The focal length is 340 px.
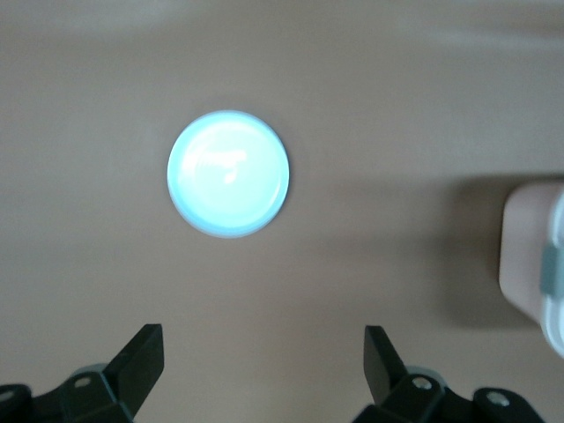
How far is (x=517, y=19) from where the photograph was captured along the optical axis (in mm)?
497

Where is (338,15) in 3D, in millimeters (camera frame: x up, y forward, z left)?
(296, 501, -80)

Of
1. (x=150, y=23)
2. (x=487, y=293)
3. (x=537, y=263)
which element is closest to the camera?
(x=537, y=263)

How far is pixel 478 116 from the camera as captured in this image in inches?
20.35

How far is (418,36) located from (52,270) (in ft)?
2.249

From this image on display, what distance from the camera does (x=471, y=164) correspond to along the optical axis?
0.527 metres

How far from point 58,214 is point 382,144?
0.528m

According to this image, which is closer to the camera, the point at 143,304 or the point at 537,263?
the point at 537,263

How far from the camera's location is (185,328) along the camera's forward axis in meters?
0.571

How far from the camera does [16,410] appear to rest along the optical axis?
93 millimetres

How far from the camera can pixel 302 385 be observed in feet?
1.911

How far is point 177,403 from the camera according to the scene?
1.936 ft

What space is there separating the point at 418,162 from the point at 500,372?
0.386 m

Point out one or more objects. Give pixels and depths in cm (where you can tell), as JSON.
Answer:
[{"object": "handle", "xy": [552, 270]}, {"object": "light blue plate", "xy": [227, 174], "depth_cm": 52.7}]

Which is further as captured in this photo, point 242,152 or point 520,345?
point 520,345

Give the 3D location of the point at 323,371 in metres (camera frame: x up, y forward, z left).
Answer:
(-0.265, 0.578, -0.066)

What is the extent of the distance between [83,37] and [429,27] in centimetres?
51.9

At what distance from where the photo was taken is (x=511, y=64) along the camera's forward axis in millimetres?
506
